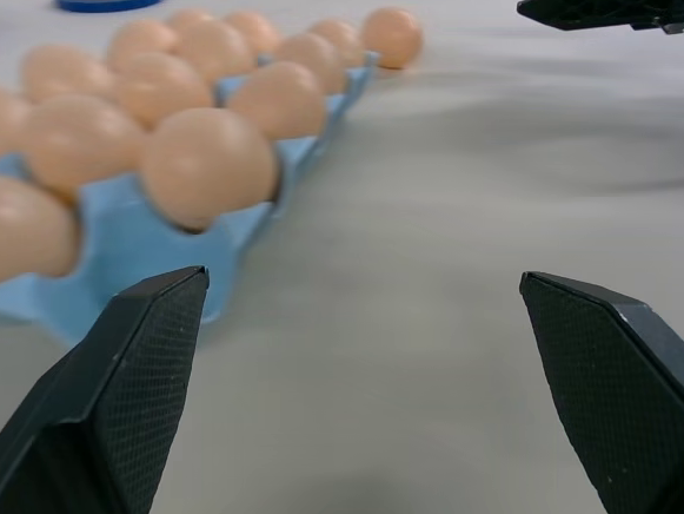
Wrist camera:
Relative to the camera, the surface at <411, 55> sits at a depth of 350 mm.
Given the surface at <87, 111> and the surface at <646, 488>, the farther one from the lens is the surface at <87, 111>.
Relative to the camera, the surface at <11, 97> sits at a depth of 178 mm.
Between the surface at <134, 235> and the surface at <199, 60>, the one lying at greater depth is the surface at <199, 60>.
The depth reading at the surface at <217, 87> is 223 mm.
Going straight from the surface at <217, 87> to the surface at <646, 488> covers 221 mm.
